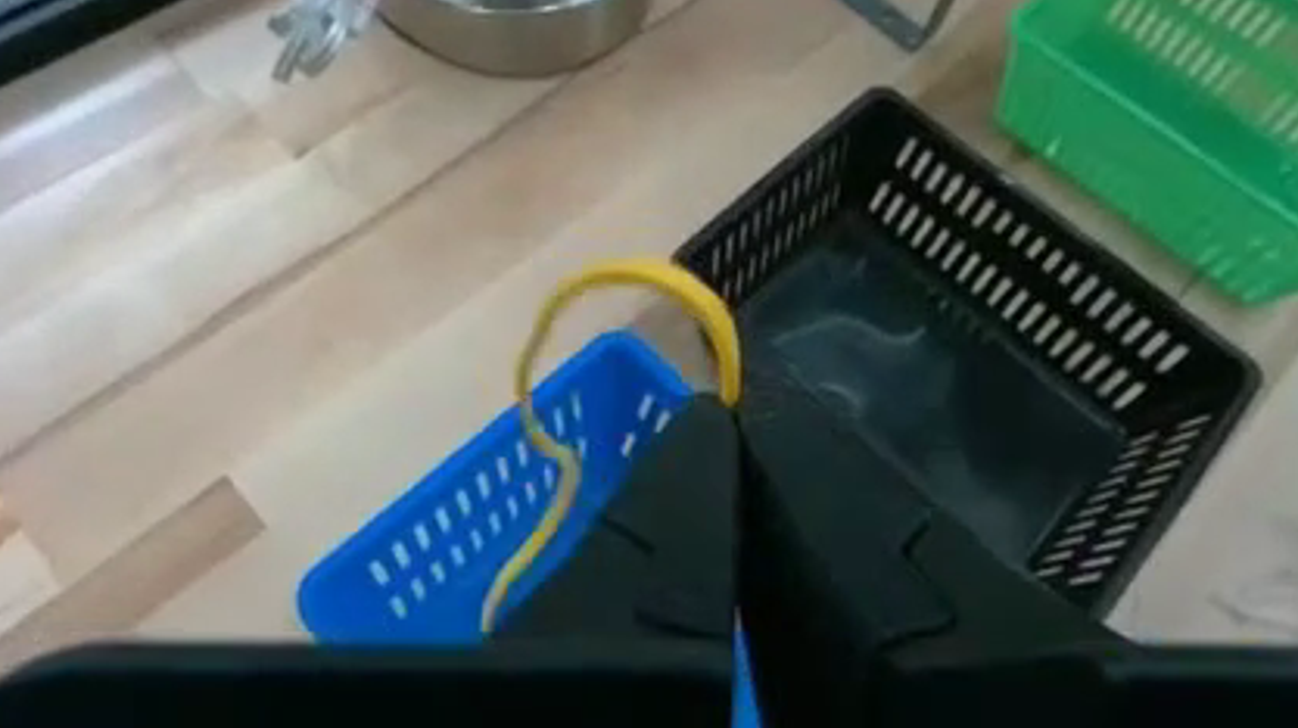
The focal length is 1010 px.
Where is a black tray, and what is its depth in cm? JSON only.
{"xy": [1016, 368], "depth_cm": 35.9}
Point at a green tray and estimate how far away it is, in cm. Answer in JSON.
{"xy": [1265, 138], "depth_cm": 42.8}
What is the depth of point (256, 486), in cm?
30.9
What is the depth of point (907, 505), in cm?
7.7
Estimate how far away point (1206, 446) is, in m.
0.291
